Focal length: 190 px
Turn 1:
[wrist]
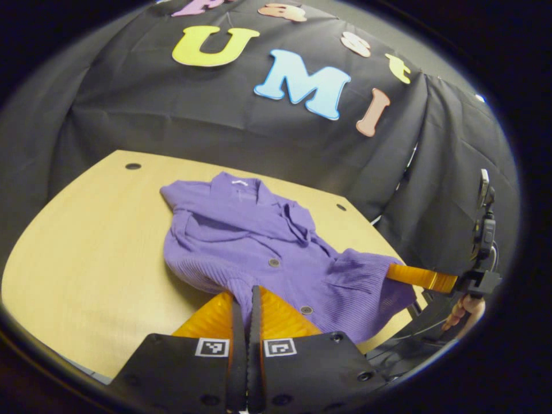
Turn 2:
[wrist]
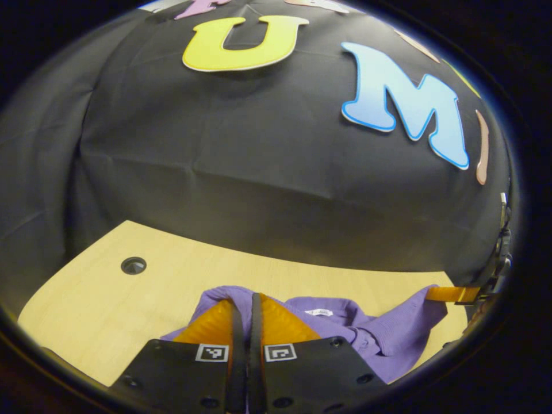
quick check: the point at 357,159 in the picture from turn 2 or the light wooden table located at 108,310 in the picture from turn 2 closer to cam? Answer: The light wooden table located at 108,310 in the picture from turn 2
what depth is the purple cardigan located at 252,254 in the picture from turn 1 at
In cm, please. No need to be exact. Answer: Approx. 36 cm
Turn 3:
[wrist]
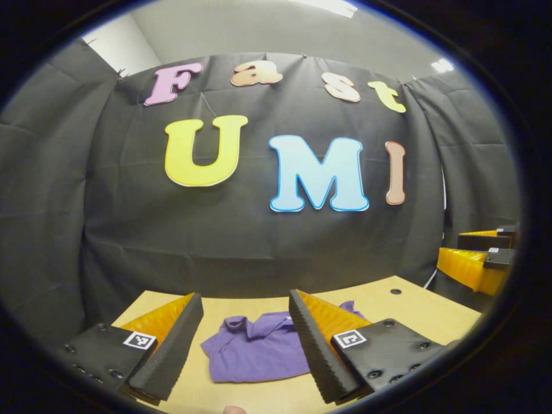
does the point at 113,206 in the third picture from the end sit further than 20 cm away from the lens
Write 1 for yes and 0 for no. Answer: 1
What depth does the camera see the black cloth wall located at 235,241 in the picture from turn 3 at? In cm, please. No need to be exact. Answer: Approx. 65 cm
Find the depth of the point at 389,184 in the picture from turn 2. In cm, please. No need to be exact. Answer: Approx. 36 cm
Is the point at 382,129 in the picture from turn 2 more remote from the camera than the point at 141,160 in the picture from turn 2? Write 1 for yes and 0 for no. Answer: 0
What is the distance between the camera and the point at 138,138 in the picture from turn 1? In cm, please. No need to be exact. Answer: Approx. 60 cm
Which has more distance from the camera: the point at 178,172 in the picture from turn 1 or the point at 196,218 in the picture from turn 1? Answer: The point at 178,172 in the picture from turn 1
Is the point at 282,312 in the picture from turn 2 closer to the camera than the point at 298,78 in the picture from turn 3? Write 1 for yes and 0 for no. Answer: 1
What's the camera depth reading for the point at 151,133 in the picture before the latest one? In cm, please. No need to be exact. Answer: Approx. 37 cm
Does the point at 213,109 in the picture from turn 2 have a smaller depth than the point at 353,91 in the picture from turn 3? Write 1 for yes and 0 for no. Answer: 1
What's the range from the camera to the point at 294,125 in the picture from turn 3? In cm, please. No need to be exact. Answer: Approx. 70 cm
